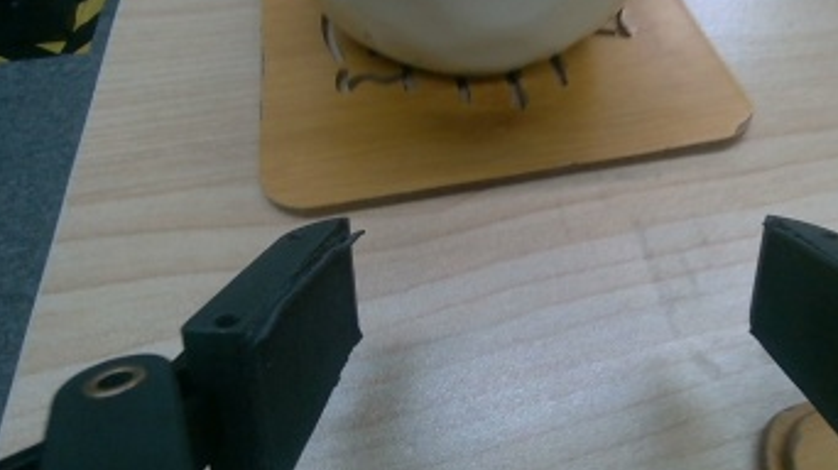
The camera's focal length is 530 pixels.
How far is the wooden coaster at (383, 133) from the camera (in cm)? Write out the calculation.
Actual size ≈ 14.5 cm
Edge pixels: (264, 81), (742, 90)
Size in pixels = sqrt((742 - 264)^2 + (90 - 81)^2) = 478 px
Distance = focal length * actual size / size in pixels = 530 * 14.5 / 478 = 16.1 cm
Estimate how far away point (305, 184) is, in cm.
14.0
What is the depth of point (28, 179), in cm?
85.7
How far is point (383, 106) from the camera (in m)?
0.155
